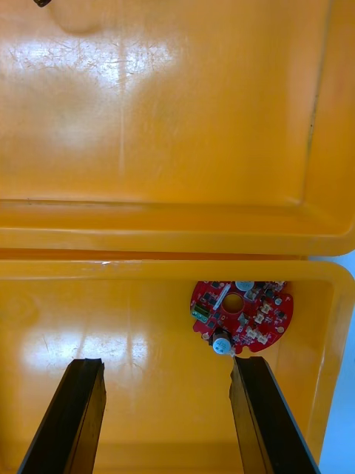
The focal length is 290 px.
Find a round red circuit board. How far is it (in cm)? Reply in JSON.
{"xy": [255, 316], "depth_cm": 26.0}
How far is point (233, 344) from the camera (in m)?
0.270
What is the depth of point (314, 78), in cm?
22.0
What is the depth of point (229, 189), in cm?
24.3
